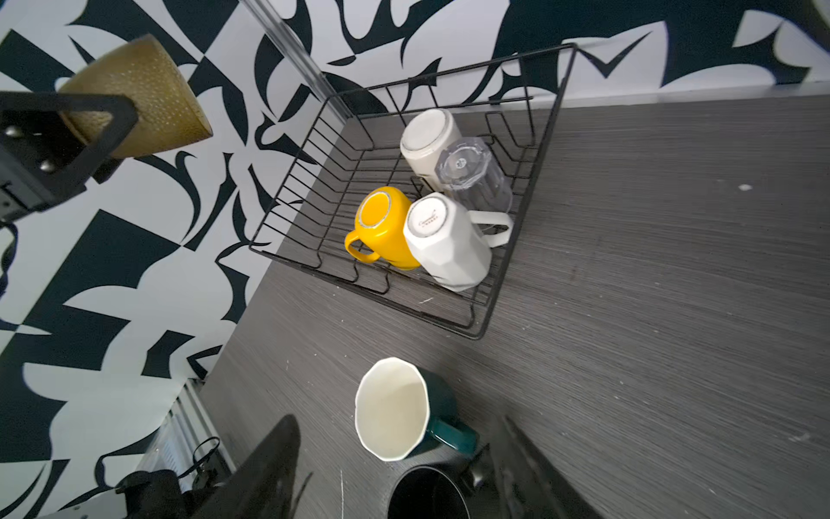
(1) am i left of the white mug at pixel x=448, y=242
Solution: Yes.
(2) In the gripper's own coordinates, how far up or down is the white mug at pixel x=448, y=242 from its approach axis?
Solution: 2.6 centimetres down.
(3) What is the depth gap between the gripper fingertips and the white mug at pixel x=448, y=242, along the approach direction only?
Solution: 20.6 centimetres.
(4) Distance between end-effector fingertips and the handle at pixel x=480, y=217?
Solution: 25.3 centimetres.
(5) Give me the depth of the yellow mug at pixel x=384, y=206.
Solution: 35.9 centimetres.
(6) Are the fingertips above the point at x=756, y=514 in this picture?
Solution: Yes.
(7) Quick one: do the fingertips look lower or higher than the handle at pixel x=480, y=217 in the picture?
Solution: Lower.
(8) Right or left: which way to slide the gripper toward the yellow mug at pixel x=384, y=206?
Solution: Left.
